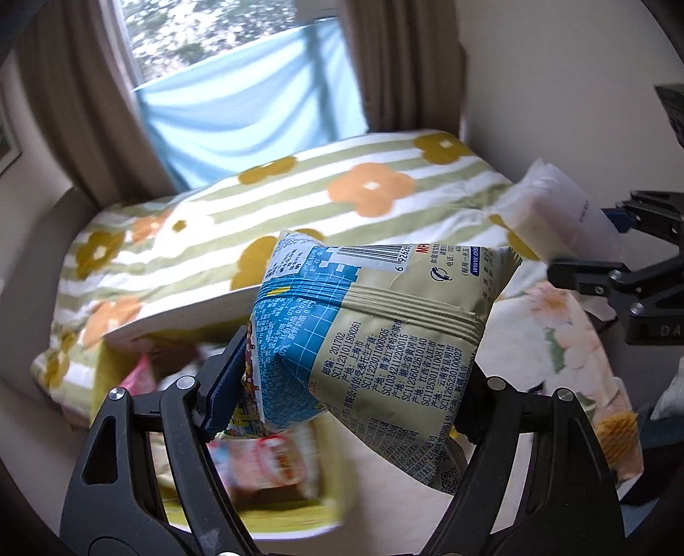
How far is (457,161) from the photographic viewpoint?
89.3cm

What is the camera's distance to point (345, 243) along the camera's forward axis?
0.734 meters

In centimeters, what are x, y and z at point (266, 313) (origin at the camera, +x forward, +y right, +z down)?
(8.5, -2.5, 1.7)

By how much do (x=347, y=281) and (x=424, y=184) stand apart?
85.2 centimetres

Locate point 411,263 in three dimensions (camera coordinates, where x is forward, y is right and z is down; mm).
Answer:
(80, 22, 0)

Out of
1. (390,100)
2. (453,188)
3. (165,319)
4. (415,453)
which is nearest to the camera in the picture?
(415,453)

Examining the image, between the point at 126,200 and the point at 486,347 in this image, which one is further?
the point at 126,200

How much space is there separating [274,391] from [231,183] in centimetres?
111.0

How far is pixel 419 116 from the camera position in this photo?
106.5 centimetres

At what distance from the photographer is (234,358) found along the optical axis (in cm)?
8.4

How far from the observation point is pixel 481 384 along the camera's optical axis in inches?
2.84

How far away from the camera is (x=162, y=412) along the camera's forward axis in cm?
5.4

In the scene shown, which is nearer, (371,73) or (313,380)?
(313,380)

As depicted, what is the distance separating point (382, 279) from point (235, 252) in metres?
0.779

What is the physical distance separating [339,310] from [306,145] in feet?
4.461

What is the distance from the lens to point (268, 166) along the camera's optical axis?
3.413 feet

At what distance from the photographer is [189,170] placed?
121.2 cm

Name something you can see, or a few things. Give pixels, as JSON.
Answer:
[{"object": "open yellow box", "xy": [277, 518]}]
